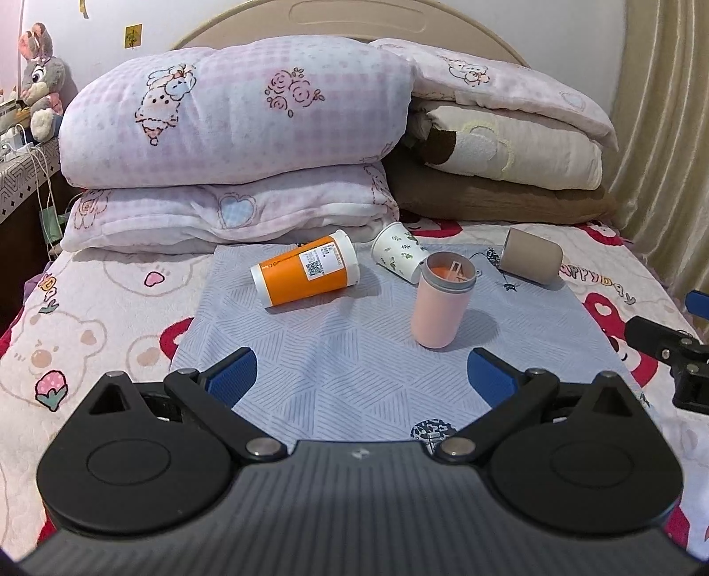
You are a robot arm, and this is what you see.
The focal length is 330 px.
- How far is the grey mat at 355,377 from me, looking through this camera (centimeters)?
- 36.2 centimetres.
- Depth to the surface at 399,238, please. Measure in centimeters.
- 48.8 centimetres.
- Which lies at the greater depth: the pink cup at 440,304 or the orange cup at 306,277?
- The orange cup.
